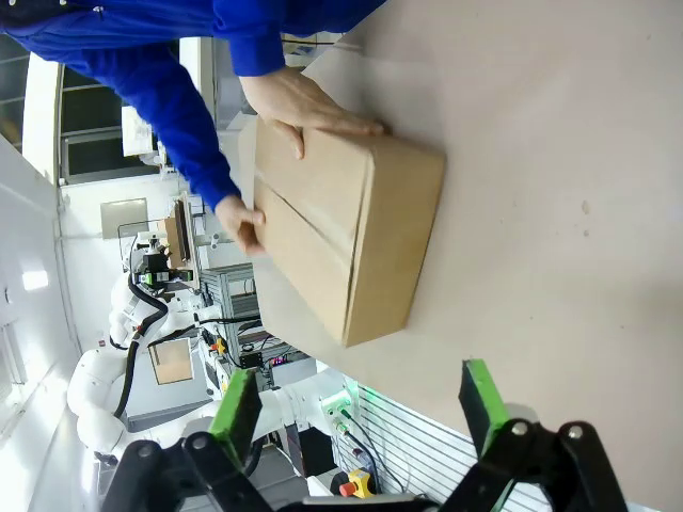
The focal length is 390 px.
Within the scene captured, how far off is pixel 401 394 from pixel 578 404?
0.989ft

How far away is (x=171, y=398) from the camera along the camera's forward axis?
5.405m

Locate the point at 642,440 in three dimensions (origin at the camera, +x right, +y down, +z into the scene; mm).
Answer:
(271, 157, 248)

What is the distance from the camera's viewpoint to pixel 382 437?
2.944 ft

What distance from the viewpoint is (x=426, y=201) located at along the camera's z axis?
434mm

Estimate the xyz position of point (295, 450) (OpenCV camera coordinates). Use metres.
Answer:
(-0.306, 1.189, 2.291)

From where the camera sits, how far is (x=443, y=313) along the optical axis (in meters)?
0.469

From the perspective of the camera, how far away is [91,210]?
518.9cm

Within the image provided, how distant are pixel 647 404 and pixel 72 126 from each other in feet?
23.261

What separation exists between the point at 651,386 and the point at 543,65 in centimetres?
30.1

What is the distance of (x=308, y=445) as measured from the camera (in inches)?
86.69

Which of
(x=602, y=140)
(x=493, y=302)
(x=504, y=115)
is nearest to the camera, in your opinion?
(x=602, y=140)

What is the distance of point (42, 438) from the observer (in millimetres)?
2536

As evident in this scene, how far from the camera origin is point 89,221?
5.167m

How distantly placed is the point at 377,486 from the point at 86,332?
589.4cm

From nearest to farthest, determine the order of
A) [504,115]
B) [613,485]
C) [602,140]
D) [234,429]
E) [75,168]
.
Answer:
[613,485]
[234,429]
[602,140]
[504,115]
[75,168]

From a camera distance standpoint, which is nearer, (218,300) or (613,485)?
(613,485)

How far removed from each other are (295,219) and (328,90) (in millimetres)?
247

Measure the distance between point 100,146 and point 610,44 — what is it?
6741 mm

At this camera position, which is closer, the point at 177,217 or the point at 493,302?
the point at 493,302

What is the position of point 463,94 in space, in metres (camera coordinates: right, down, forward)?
(0.132, -0.188, 0.380)

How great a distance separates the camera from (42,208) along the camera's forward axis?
4.143 meters

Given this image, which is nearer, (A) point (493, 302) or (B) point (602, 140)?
(B) point (602, 140)
